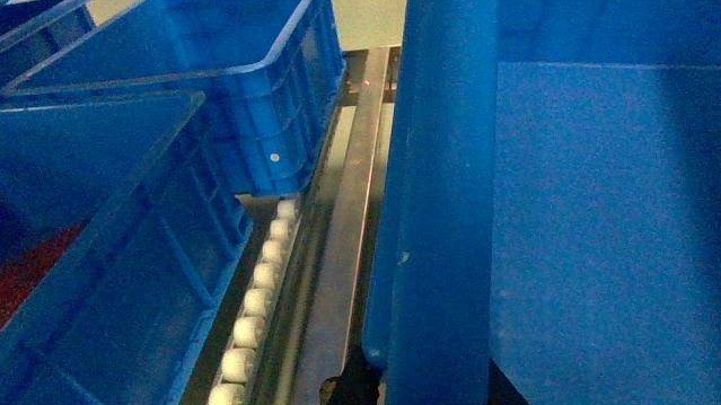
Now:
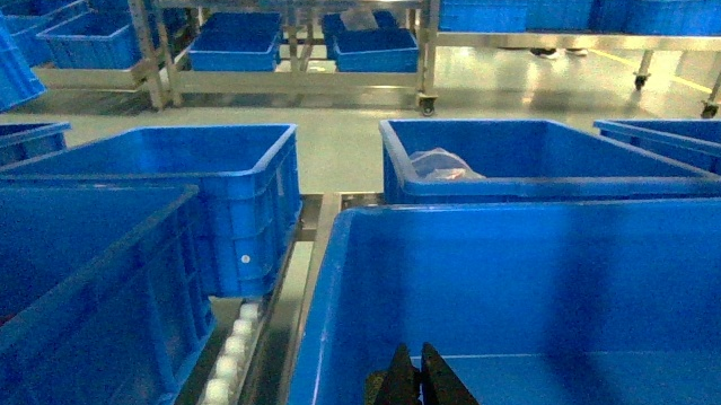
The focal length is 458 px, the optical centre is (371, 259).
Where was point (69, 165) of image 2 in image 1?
[88, 58]
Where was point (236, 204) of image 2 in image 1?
[254, 102]
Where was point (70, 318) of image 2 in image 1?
[80, 288]
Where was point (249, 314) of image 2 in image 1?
[286, 213]
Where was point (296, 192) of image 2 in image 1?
[336, 51]
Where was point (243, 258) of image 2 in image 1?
[272, 157]
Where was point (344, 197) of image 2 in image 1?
[392, 52]
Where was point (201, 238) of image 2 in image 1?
[222, 140]
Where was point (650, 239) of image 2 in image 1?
out of view
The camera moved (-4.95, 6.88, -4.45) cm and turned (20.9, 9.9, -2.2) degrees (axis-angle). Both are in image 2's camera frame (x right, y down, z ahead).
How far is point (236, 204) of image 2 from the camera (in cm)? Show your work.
Same point in image 1: (254, 102)
Lens distortion: small
Without the rotation = (254, 102) rotated by (-20.9, -9.9, 2.2) degrees = (177, 265)
Shift in y = 265 − 204 = 61 px
Pixels from centre = 265 − 259 = 6 px
Depth = (focal length × move down − pixels from centre × move ahead) ÷ shift = (458 × 6.88 − 6 × (-4.45)) ÷ 61 = (3151.04 − (-26.7)) ÷ 61 = 3177.74 ÷ 61 = 52.1 cm
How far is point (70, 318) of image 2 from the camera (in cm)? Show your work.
Same point in image 1: (80, 288)
Lens distortion: small
Without the rotation = (80, 288) rotated by (-20.9, -9.9, 2.2) degrees = (-91, 471)
Shift in x = -91 − 70 = -161 px
Pixels from centre = -91 − 371 = -462 px
Depth = (focal length × move right − pixels from centre × move ahead) ÷ shift = (458 × (-4.95) − (-462) × (-4.45)) ÷ (-161) = (-2267.1 − 2055.9) ÷ (-161) = -4323 ÷ (-161) = 26.9 cm
